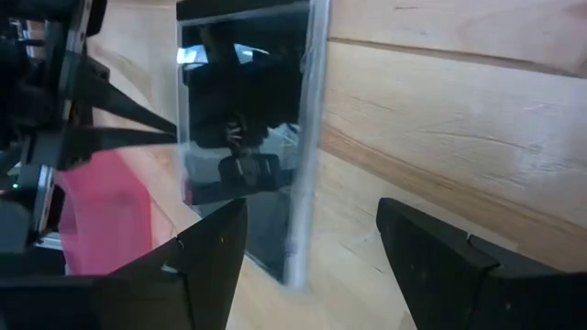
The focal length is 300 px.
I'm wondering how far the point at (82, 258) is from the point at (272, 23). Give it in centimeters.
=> 29.7 cm
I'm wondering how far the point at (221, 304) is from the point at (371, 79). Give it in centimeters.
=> 8.3 cm
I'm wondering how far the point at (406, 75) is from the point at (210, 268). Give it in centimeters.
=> 7.9 cm
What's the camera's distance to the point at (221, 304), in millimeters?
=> 78 mm
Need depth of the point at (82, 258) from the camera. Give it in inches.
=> 11.4 in
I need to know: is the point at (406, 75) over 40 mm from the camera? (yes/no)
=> Yes
